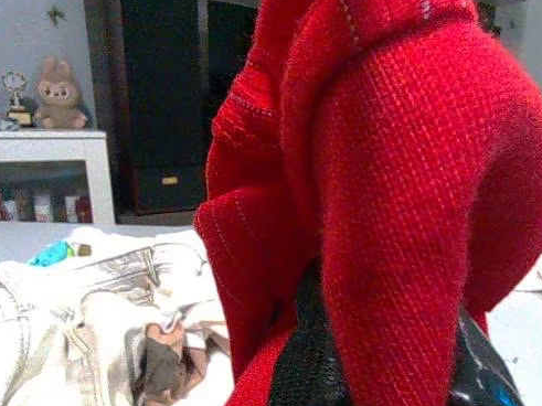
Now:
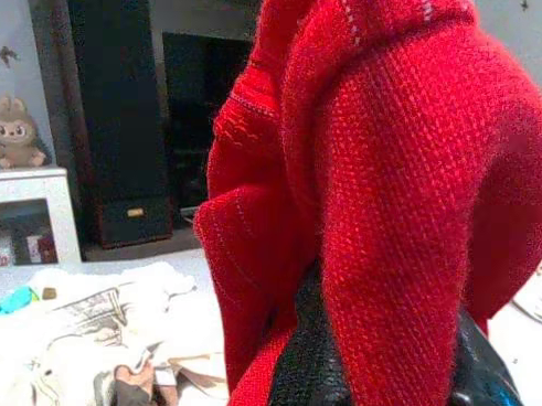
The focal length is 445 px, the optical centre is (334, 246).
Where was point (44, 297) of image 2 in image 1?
[80, 253]
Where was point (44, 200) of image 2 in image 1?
[83, 161]
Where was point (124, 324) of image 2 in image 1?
[156, 285]
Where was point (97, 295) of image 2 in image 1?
[132, 253]
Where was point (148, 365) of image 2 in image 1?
[179, 326]
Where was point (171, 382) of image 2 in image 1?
[201, 345]
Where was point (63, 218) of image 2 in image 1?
[100, 181]
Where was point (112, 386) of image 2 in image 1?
[142, 344]
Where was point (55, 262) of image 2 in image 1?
[91, 222]
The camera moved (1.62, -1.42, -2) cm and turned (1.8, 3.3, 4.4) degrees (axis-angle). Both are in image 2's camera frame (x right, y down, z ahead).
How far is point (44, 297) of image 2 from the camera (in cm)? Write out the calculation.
In image 1: (80, 253)
Lens distortion: small
Corrected for the turn = (80, 253) rotated by (-1.8, -3.3, -4.4) degrees = (46, 289)
Shift in y = 289 − 297 = -8 px, too small to triangulate
Estimated depth ≈ 65.2 cm
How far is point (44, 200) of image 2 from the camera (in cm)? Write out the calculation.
In image 1: (83, 161)
Lens distortion: small
Corrected for the turn = (83, 161) rotated by (-1.8, -3.3, -4.4) degrees = (44, 194)
Shift in y = 194 − 200 = -6 px, too small to triangulate
Estimated depth ≈ 121.1 cm
